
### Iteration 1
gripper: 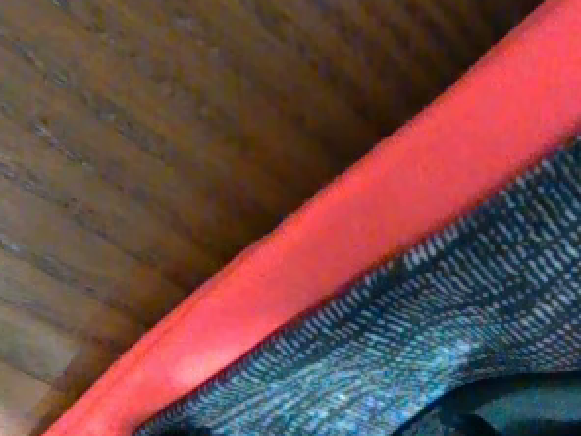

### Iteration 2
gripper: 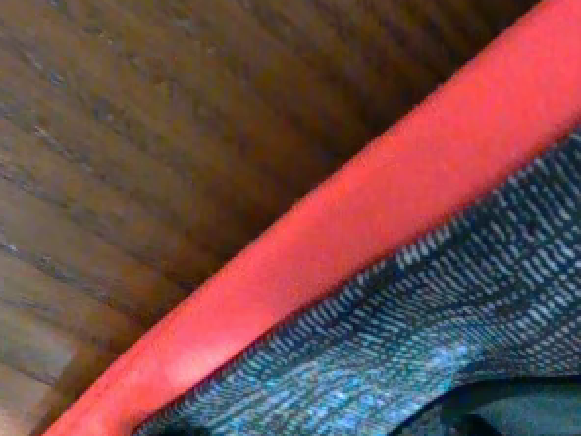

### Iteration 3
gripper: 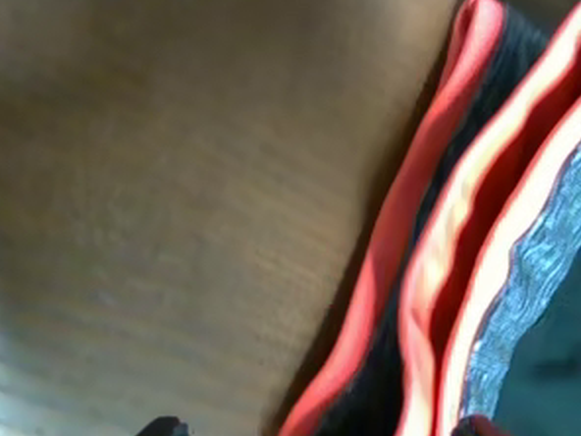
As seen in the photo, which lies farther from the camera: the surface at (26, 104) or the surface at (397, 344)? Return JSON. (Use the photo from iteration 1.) {"answer": "surface at (397, 344)"}
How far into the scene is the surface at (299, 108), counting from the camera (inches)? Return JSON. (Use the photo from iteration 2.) {"answer_in": 2.9}
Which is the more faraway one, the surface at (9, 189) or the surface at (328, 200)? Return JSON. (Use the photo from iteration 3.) {"answer": "surface at (328, 200)"}
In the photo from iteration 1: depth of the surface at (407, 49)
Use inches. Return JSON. {"answer_in": 2.8}
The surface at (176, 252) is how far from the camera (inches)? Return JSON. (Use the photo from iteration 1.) {"answer_in": 3.1}
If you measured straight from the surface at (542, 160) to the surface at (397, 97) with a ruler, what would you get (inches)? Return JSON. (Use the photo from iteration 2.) {"answer_in": 0.7}
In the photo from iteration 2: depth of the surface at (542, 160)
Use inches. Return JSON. {"answer_in": 2.6}
